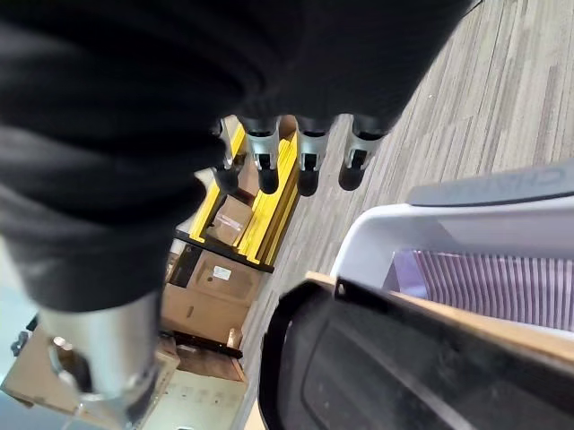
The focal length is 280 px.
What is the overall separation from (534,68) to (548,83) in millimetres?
86

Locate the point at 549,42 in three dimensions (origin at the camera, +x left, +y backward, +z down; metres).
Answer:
(-0.790, -0.780, -0.535)

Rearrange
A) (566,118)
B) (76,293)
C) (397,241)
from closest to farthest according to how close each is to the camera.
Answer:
(76,293), (397,241), (566,118)

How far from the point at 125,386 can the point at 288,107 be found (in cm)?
11.2

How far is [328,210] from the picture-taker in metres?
1.545

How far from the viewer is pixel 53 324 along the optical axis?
0.233ft

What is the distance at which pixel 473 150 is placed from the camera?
88.1 cm

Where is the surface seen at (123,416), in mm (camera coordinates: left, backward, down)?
(57, -110, 72)

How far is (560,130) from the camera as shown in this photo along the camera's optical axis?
0.680 metres

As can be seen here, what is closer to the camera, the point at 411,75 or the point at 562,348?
the point at 411,75

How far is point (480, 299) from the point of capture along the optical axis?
0.340 meters

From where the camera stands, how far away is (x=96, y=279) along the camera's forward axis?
6.7 centimetres

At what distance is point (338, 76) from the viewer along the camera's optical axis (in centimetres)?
8.0

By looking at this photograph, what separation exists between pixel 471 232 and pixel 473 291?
0.276ft

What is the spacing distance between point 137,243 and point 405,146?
130.2cm

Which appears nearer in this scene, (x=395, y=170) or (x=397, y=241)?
(x=397, y=241)

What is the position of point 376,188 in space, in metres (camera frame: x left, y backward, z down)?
(-0.457, -1.243, -0.182)

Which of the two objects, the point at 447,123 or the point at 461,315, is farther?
the point at 447,123

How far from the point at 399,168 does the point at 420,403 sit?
1.111 meters

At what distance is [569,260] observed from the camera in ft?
0.807

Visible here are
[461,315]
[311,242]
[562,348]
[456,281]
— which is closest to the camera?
[562,348]

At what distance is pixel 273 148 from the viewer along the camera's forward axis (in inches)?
6.58

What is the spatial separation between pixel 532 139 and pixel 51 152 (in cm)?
101.6
